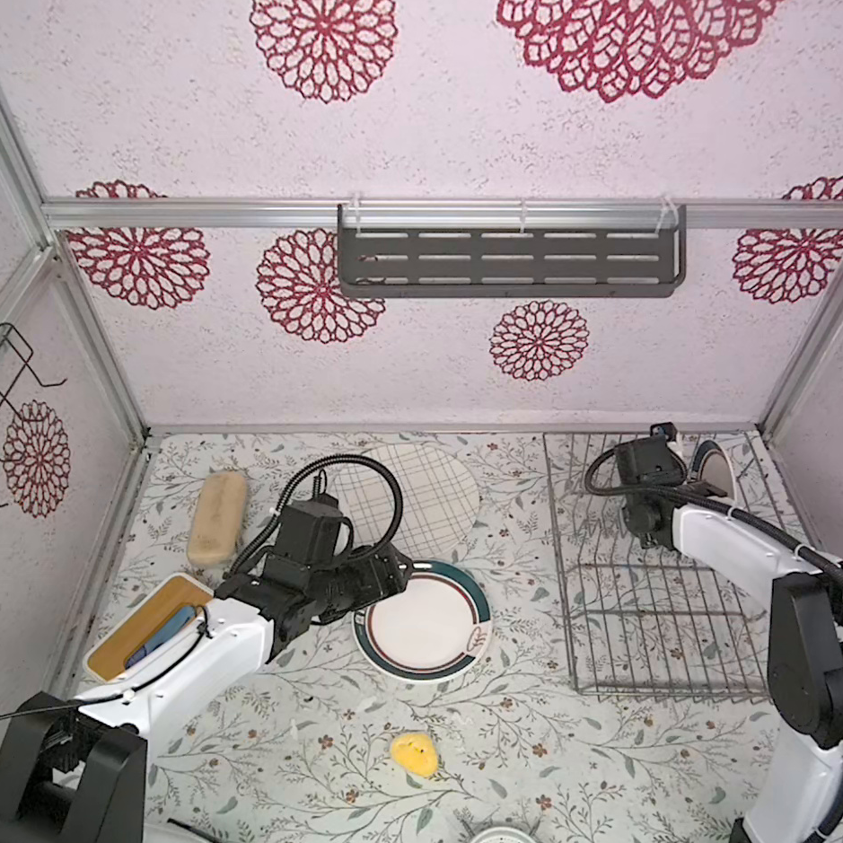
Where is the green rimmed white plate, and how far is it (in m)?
(416, 656), 0.936 m
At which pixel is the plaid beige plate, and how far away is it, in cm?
(440, 502), 112.3 cm
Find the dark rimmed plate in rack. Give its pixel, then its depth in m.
(712, 459), 1.048 m
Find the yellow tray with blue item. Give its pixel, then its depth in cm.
(177, 594), 95.1 cm
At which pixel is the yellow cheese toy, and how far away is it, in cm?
(416, 750), 84.4 cm
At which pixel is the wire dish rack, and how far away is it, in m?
(641, 620), 0.978 m
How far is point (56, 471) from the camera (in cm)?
102.3
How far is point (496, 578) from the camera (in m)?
1.04
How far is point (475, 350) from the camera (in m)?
1.16
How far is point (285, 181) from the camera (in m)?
0.92
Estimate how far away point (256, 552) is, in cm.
68.9
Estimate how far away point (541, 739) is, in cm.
88.2
